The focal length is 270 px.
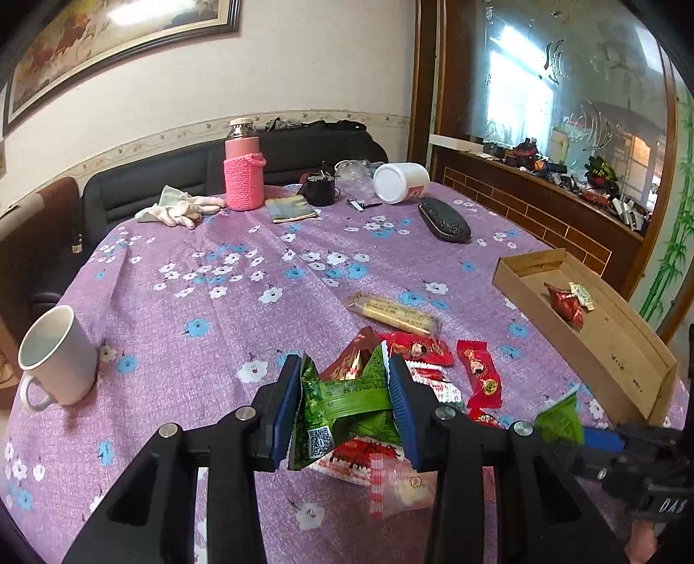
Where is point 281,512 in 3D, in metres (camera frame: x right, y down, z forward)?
(-0.039, 0.133, 0.117)

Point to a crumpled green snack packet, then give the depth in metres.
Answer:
(343, 403), 0.100 metres

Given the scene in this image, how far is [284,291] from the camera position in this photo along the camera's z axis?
0.286 m

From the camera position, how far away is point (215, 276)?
0.311 m

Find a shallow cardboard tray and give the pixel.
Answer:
[616,338]

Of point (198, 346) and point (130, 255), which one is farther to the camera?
point (130, 255)

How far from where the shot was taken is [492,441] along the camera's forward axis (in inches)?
2.57

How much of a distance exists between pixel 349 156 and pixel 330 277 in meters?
1.364

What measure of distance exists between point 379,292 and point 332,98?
1.661 metres

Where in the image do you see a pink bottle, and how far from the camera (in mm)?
[243,173], 447 mm

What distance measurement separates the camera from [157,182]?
3.503ft

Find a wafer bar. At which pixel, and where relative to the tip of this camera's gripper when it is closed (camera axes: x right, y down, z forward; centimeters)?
(393, 312), offset (4.5, -1.5, 11.6)

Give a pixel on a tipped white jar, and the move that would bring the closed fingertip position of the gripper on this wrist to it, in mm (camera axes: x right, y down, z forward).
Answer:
(401,182), offset (112, -252, 362)

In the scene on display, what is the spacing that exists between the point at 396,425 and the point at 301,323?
17.1 centimetres

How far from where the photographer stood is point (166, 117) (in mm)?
1041

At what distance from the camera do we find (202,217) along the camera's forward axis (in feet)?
1.531

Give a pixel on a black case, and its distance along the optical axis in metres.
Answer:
(445,221), 0.396 metres

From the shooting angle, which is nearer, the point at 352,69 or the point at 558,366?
the point at 558,366

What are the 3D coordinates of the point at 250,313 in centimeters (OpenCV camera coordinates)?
(-9.5, 2.2, 25.7)

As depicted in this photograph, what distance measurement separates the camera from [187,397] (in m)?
0.174

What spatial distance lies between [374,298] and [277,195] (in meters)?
0.393

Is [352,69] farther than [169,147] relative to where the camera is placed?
Yes

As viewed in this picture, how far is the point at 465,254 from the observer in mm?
377
